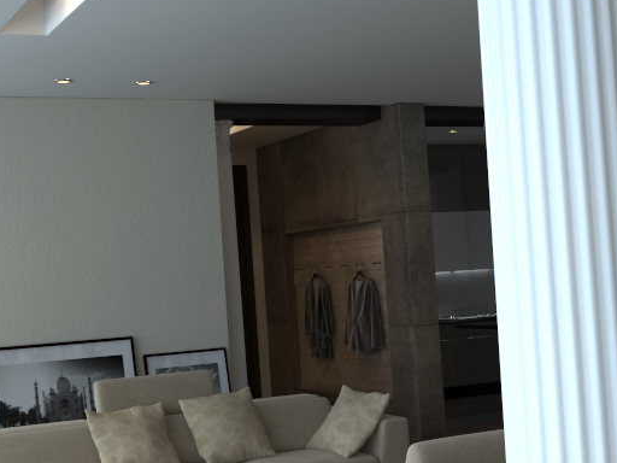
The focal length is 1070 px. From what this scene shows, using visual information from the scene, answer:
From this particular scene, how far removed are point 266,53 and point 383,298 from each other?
361 centimetres

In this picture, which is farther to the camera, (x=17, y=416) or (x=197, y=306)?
(x=197, y=306)

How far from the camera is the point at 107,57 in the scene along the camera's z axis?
22.4 feet

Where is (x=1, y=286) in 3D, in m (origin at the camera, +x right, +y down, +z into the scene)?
(-2.26, 0.40, 7.77)

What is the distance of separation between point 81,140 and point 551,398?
7.34 meters

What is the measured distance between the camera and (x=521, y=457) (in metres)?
1.16

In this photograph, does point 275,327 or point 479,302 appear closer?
point 275,327

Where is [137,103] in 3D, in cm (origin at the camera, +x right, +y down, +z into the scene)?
(-134, -101, 837)

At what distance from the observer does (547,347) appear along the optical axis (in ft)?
3.69

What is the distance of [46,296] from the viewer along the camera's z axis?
792 centimetres

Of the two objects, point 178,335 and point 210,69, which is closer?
point 210,69

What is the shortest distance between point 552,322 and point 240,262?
35.9 feet

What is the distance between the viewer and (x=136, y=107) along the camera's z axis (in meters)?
8.37

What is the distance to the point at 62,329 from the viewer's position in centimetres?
796

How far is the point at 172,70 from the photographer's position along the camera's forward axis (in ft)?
24.3

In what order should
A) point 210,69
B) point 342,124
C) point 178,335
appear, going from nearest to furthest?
point 210,69 < point 178,335 < point 342,124

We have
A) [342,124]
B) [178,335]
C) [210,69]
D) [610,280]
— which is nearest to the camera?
[610,280]

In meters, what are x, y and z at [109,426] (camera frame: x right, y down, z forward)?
(-1.20, 1.17, 6.33)

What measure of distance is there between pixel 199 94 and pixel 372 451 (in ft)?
10.6

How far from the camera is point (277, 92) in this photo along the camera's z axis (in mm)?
8566

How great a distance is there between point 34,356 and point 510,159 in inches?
279

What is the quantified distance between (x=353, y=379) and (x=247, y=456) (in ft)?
13.3

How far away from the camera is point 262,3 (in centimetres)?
578
